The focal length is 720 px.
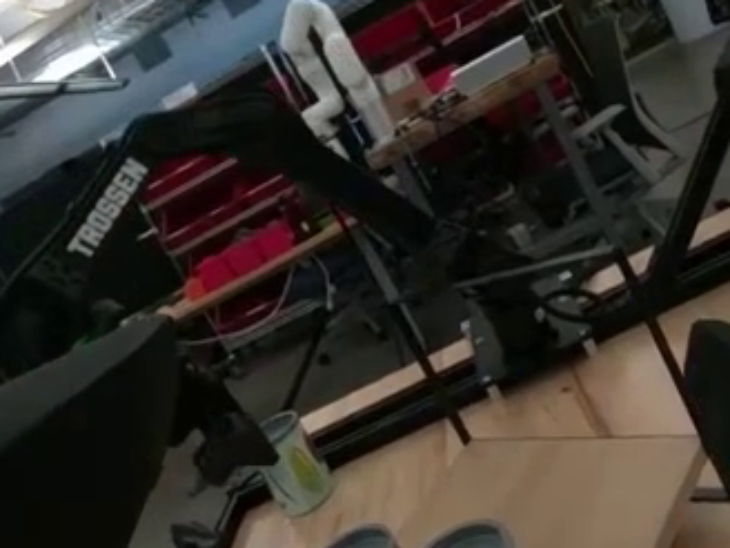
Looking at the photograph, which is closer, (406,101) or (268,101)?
(268,101)

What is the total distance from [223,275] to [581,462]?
10.017 feet

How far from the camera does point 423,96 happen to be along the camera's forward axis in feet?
10.167

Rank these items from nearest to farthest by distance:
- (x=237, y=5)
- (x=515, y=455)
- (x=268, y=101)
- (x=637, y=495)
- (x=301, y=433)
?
(x=637, y=495), (x=515, y=455), (x=268, y=101), (x=301, y=433), (x=237, y=5)

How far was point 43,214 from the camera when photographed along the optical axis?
487.5 cm

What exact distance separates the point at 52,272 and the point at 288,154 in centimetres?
22.3

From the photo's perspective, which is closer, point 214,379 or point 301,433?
point 214,379

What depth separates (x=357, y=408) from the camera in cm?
90.0

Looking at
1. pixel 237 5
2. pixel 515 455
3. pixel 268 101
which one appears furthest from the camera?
pixel 237 5

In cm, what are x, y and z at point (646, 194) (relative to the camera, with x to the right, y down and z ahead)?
(124.9, -35.0, 313.9)

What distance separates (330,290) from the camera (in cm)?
377.8

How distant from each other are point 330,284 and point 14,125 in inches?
112.73

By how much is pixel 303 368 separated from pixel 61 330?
320.0 centimetres

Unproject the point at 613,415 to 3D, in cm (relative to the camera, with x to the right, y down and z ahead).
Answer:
(21.3, 12.1, 61.9)

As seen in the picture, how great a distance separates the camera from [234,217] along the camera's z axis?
3837 mm

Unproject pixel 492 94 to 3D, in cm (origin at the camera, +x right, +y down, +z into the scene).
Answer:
(49.3, -68.8, 272.3)

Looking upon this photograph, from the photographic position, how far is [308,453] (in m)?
0.760

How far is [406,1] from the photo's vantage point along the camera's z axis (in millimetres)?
3510

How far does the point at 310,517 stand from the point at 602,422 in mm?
307

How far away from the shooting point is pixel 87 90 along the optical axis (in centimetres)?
507.5

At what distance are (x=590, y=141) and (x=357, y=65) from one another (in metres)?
1.167

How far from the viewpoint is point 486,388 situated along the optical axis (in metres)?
0.767

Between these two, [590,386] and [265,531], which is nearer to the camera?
[590,386]
